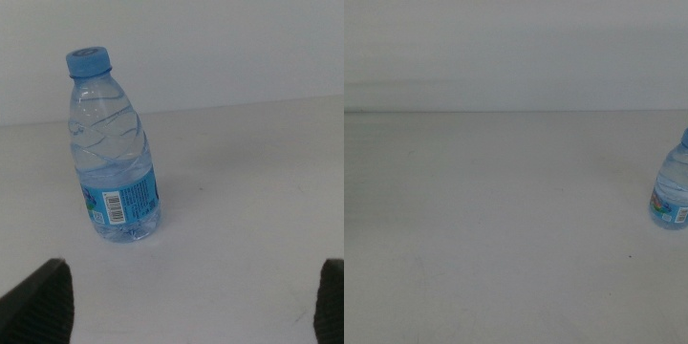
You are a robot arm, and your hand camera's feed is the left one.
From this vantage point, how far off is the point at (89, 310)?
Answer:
0.328m
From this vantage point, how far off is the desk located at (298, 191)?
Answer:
0.430m
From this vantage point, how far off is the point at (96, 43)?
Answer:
0.600m
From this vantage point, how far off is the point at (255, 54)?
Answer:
0.598m
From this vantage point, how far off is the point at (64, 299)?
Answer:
0.109m
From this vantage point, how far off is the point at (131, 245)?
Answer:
0.388m
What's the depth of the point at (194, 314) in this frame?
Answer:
0.313m
